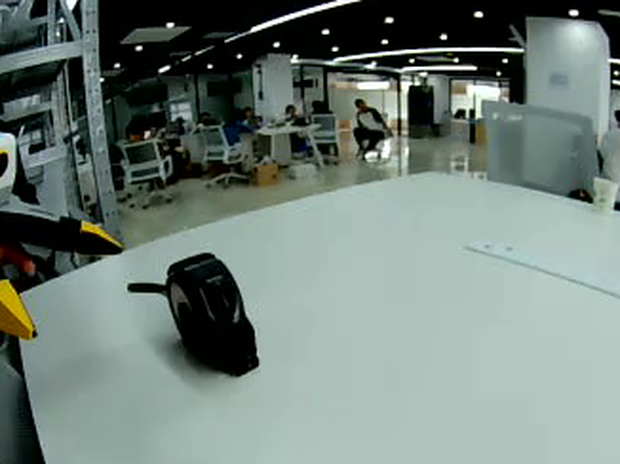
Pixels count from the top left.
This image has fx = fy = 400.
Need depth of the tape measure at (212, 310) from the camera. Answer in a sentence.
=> Its depth is about 0.310 metres.
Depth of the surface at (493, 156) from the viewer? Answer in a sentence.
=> I'd estimate 1.176 metres.
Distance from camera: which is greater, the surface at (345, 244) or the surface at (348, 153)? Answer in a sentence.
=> It would be the surface at (348, 153).
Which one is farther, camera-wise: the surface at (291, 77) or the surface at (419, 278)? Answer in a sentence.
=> The surface at (291, 77) is farther.
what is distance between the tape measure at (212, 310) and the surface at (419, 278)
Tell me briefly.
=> roughly 0.257 metres
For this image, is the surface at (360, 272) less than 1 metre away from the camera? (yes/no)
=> Yes
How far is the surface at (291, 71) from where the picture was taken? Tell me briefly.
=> Maybe 5.311 metres.
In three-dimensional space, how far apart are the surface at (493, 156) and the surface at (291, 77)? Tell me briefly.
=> Around 4.655 metres, point to point.
